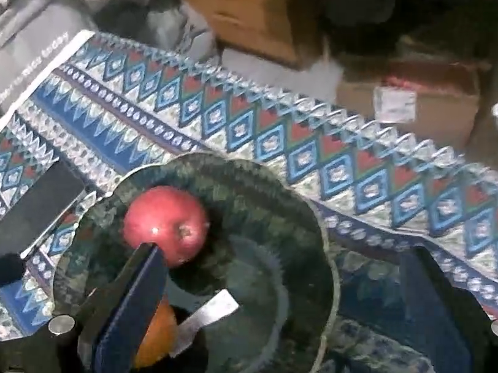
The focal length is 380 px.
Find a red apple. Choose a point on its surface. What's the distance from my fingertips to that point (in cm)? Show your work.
Where the fingertips would meet: at (283, 258), depth ≈ 12.9 cm
Red apple: at (168, 217), depth ≈ 28.7 cm
Ahead = object depth − fingertip depth = 28.7 − 12.9 = 15.8 cm
Right of the fingertips ≈ -8.9 cm
Down from the fingertips ≈ 1.4 cm
Distance = √(ahead² + right² + down²) = √(15.8² + (-8.9)² + 1.4²) = 18.2 cm
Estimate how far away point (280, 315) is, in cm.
27.5
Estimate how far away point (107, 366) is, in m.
0.067
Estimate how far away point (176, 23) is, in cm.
87.8
